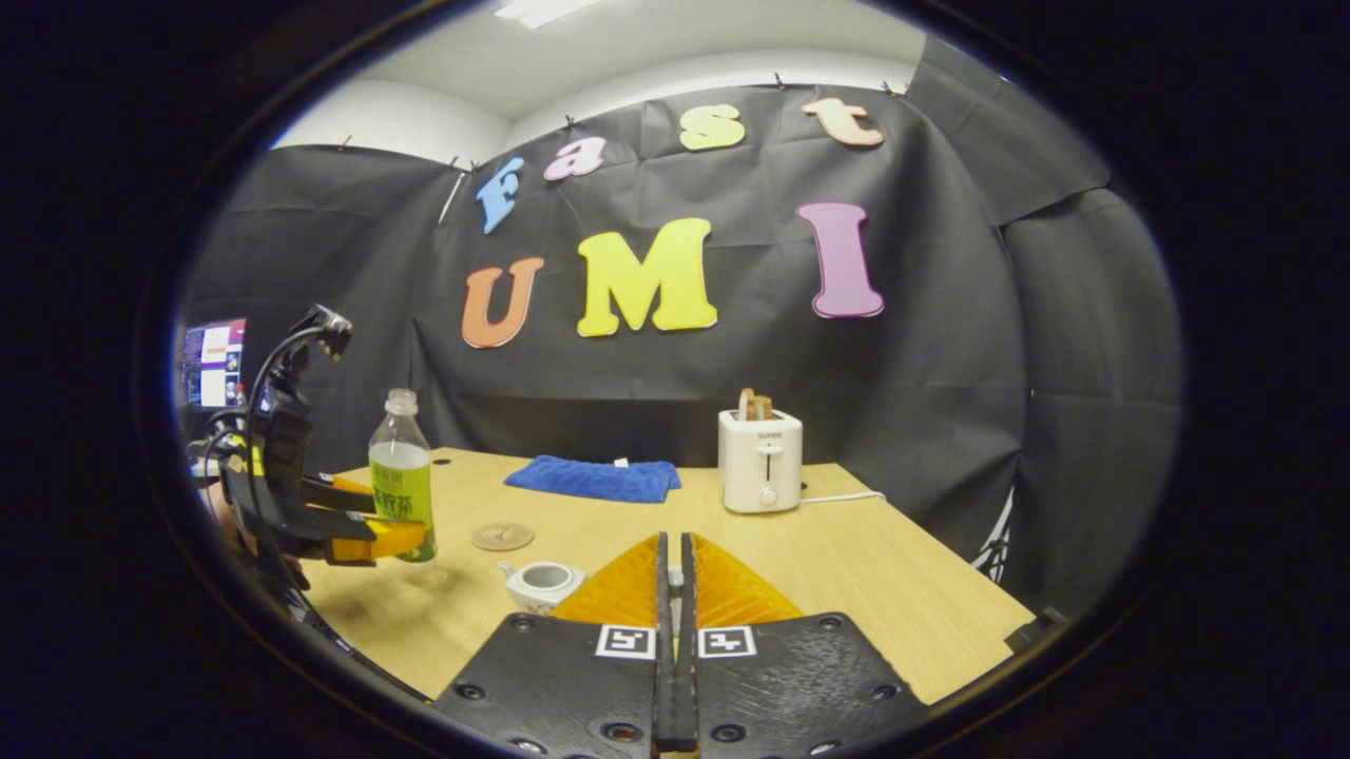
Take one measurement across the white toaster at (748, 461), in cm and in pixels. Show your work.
True span ≈ 12.9 cm
Opposite edges: (718, 461), (801, 461)
Span in pixels = 801 − 718 = 83 px
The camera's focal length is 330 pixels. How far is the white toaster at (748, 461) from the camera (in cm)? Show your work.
Depth = focal length × true span / span in pixels = 330 × 12.9 / 83 = 51.3 cm
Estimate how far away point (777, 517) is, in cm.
46.7
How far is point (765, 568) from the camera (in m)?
0.32
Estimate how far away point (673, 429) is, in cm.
75.8
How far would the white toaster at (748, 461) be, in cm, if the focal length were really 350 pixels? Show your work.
Depth = focal length × true span / span in pixels = 350 × 12.9 / 83 = 54.4 cm
